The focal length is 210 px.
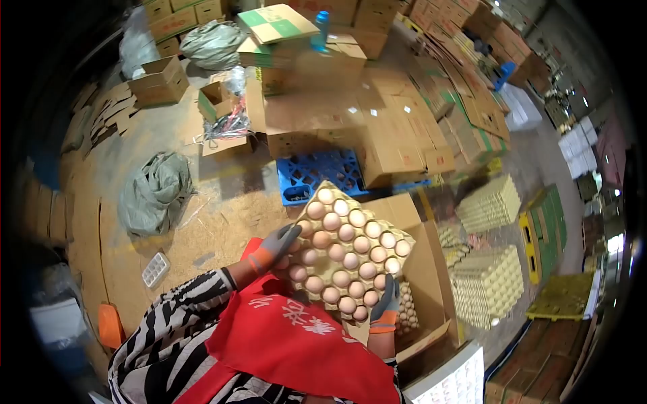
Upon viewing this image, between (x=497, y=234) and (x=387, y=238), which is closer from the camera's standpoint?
(x=387, y=238)

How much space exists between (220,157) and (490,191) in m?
2.182

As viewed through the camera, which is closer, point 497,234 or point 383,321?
point 383,321

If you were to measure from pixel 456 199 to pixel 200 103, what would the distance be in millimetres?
2353

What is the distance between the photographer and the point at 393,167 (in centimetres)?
116.1

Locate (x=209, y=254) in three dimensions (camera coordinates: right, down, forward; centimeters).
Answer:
(-79.6, 40.6, 123.4)

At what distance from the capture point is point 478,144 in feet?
3.837

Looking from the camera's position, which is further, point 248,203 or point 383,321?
point 248,203

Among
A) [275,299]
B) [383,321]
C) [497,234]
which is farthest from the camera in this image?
[497,234]

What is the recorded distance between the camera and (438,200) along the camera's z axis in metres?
1.690

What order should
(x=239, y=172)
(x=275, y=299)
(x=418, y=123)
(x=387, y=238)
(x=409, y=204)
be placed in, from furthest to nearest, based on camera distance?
(x=239, y=172)
(x=418, y=123)
(x=409, y=204)
(x=387, y=238)
(x=275, y=299)

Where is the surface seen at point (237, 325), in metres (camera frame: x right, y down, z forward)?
(-0.112, 0.166, 0.210)

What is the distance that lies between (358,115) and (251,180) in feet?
2.927

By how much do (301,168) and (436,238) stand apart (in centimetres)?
101.2

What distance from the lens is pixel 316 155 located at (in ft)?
4.929

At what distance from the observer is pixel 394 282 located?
439 millimetres

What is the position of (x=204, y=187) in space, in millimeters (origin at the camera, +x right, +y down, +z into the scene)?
(-916, -64, 1392)

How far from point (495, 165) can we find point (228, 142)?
2.836m

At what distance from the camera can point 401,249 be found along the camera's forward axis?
0.497 metres

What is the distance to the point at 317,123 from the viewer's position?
1.166 m

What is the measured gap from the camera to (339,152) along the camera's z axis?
152.7 cm

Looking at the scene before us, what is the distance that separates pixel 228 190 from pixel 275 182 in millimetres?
357

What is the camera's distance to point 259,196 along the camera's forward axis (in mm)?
1429
